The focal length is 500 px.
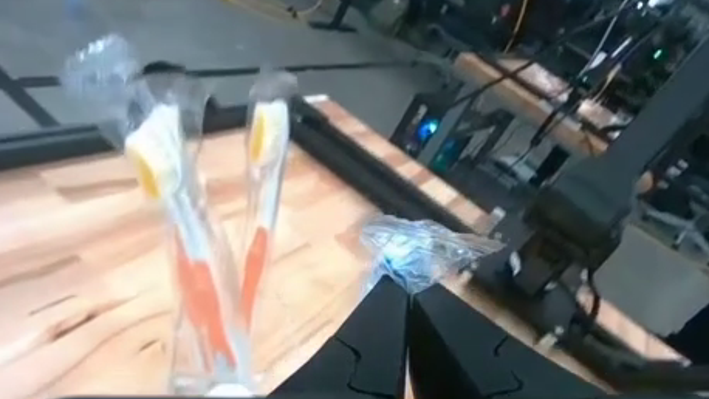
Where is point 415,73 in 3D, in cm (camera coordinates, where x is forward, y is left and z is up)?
(449.0, -54.8, 112.6)

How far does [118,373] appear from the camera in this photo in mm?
289

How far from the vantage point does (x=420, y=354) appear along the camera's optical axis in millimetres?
86

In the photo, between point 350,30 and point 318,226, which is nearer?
point 318,226

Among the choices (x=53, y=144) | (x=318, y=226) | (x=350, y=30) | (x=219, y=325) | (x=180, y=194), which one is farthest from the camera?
(x=350, y=30)

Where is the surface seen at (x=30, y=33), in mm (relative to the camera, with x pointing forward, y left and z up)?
(2197, 1411, 725)

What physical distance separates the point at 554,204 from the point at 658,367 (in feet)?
0.645

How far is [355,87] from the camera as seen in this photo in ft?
11.389

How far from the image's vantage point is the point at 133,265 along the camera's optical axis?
1.173ft

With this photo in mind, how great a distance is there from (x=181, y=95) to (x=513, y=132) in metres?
2.995

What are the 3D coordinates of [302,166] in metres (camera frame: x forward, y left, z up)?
(0.584, 0.060, 0.038)

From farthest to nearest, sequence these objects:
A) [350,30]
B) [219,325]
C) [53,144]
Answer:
1. [350,30]
2. [53,144]
3. [219,325]

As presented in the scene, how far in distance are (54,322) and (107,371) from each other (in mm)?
45

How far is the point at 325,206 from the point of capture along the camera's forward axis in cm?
53.9

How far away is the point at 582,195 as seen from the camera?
476mm

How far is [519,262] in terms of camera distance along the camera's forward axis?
0.530 m

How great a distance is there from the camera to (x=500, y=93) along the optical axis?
5.488 ft

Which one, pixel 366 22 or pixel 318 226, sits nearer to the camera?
pixel 318 226

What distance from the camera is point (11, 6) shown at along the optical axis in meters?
2.309

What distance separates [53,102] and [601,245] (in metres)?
2.002

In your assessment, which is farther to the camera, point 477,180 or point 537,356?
point 477,180

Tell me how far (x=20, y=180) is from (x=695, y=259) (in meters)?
4.057

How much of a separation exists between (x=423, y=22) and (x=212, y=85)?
8.724 ft
